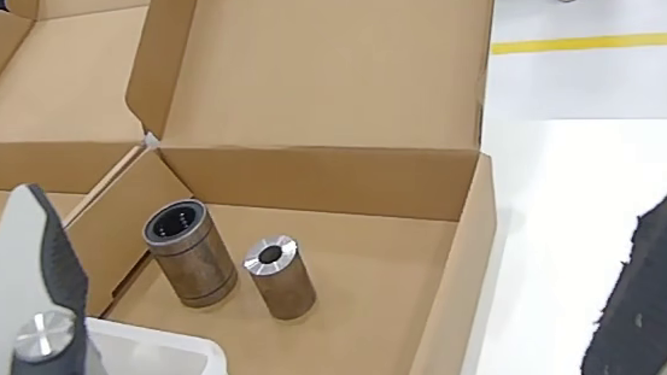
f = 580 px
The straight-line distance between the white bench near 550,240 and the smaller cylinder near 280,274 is 199 mm.
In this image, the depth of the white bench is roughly 423 mm.
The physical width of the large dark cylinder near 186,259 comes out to 48 mm.
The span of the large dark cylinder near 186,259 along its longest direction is 84 mm.
